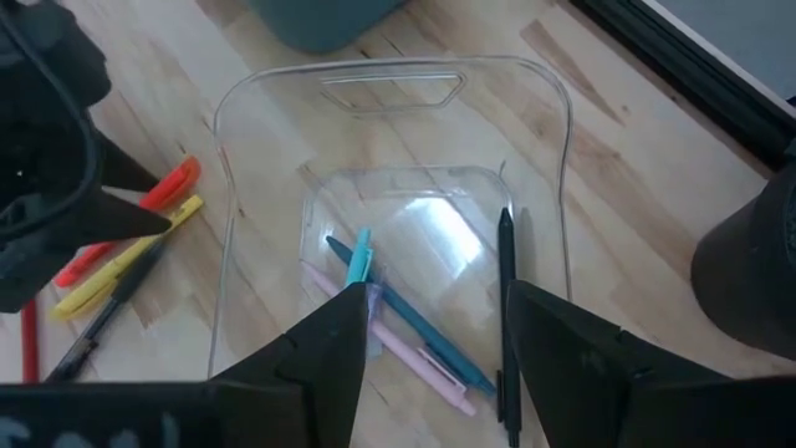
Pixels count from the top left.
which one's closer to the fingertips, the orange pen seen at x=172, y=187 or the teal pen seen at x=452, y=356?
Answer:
teal pen
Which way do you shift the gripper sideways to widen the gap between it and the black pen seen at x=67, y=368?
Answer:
right
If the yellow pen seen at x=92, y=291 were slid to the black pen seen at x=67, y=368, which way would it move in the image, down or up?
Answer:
down
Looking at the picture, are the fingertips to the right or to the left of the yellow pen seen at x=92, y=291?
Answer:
right
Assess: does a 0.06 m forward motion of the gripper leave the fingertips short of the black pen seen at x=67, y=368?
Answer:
yes
